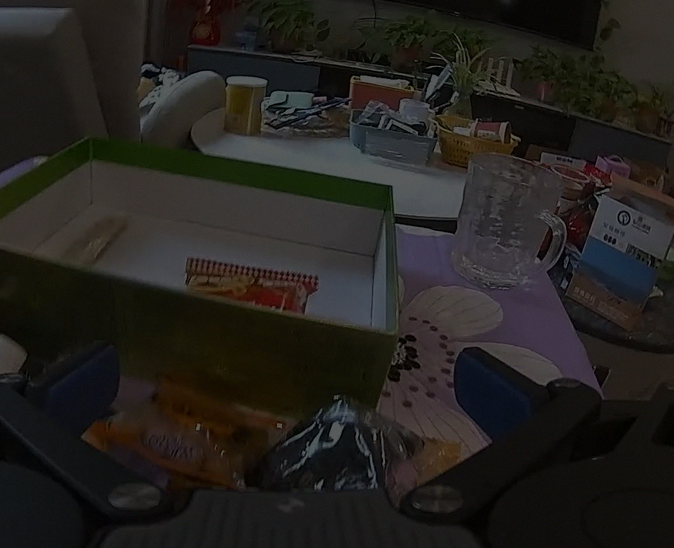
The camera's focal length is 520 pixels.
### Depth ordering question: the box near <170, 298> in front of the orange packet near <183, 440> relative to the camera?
nope

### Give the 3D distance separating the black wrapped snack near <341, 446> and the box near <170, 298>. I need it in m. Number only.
0.106

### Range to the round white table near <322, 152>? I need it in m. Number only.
1.022

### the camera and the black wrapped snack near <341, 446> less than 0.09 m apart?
nope

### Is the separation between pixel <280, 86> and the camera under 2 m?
nope

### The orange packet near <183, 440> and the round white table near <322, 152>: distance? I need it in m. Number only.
0.881

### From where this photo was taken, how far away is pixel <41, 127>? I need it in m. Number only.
0.647

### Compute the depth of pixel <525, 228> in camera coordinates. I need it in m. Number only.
0.403

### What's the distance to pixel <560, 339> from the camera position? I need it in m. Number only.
0.376

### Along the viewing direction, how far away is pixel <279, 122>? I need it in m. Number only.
1.079

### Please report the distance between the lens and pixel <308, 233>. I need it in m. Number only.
0.438

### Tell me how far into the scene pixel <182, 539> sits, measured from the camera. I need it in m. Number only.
0.050

